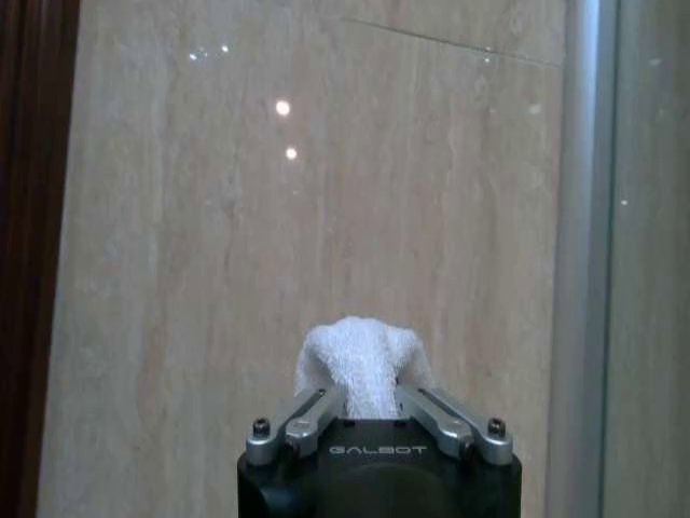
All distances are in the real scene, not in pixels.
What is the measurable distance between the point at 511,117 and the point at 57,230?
0.46 metres

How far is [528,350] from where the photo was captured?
37.8 centimetres

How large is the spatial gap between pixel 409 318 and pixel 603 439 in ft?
0.68

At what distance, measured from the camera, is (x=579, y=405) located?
350 millimetres

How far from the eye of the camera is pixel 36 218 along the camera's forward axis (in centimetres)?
30.9

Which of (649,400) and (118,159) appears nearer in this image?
(118,159)

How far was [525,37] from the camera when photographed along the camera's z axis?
1.305 ft

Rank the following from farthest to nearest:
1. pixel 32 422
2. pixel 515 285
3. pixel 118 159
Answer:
pixel 515 285 → pixel 118 159 → pixel 32 422

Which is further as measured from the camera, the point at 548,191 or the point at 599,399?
the point at 548,191

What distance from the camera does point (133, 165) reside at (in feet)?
1.12

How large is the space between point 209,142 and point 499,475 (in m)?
0.34

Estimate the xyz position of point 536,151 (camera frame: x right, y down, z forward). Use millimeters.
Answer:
(209, -94, 392)

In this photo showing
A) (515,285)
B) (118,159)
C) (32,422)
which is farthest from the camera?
(515,285)

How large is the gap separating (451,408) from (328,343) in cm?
6.9

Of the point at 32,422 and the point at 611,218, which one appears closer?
the point at 32,422

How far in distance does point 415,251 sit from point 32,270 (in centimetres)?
35.3

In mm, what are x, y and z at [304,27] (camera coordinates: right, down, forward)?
(-48, -188, 371)

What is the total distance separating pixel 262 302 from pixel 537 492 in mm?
326

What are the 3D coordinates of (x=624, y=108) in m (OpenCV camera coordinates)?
(0.288, -0.122, 0.367)

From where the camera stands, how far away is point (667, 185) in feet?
1.27

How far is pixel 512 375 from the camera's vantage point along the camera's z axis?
14.72 inches

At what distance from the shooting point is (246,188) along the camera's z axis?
353 millimetres

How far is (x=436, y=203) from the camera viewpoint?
1.229 feet
